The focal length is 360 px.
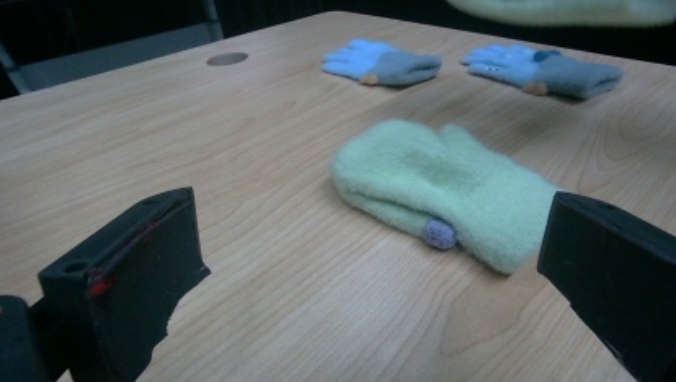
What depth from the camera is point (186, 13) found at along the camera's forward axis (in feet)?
4.717

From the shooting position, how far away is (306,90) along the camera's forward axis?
0.332 metres

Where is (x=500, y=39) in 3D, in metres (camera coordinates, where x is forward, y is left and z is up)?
(0.413, -0.190, 0.176)

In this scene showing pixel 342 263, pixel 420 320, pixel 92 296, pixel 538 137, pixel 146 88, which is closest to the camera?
pixel 92 296

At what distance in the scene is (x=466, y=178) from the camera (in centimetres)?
17.8

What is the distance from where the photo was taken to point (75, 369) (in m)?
0.060

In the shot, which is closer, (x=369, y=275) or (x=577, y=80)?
(x=369, y=275)

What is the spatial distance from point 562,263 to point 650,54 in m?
0.421

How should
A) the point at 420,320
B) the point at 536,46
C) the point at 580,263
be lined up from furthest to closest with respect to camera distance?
the point at 536,46
the point at 420,320
the point at 580,263

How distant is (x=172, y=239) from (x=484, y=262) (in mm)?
134

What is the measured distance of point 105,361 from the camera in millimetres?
59

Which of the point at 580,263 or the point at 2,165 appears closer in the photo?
the point at 580,263

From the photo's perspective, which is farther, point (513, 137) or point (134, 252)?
point (513, 137)

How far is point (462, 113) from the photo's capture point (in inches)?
10.79

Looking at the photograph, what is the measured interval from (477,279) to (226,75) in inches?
13.05

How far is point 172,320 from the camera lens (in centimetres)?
14.6

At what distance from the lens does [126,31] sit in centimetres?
132.8

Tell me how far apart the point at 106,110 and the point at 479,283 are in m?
0.346

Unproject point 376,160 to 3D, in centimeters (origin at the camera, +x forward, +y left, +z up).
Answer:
(18.8, -2.0, 1.6)

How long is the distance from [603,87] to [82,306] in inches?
13.85

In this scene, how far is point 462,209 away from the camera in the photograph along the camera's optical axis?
0.163 metres

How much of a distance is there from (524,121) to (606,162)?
62mm

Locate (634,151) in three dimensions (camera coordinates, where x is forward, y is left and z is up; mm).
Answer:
(221, -185, 25)
